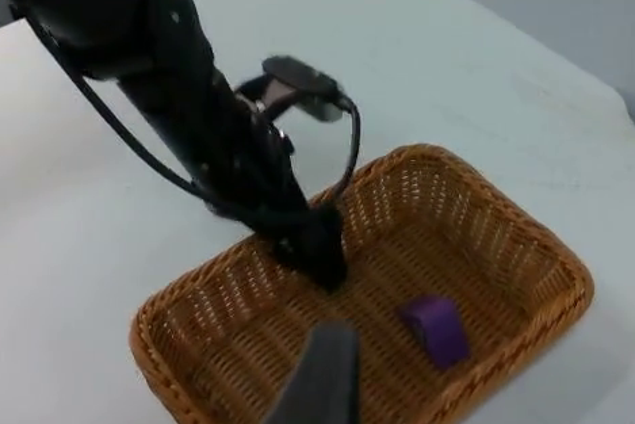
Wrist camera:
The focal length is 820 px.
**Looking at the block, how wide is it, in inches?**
roughly 1.4in

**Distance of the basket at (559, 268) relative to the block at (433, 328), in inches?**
roughly 4.1in

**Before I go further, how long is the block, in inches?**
roughly 2.2in

